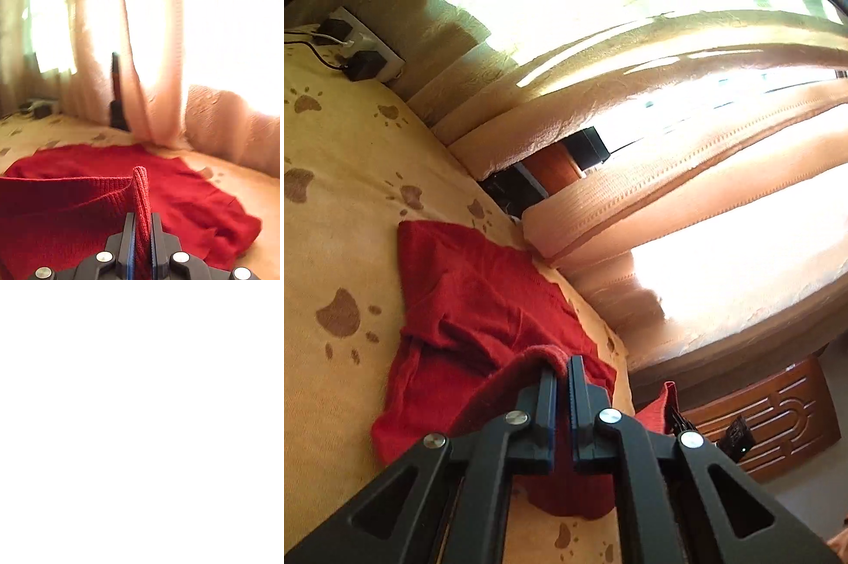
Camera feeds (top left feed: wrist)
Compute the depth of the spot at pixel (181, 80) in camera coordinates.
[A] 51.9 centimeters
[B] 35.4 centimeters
B
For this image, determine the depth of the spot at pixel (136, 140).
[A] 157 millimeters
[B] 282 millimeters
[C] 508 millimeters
C
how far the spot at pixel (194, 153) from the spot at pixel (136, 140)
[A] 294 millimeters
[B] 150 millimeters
B
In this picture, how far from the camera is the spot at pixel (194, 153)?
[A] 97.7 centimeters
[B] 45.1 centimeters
B
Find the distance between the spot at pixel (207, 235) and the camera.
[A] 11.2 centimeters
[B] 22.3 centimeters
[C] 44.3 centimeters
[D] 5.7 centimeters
B
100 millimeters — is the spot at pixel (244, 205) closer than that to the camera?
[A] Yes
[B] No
B
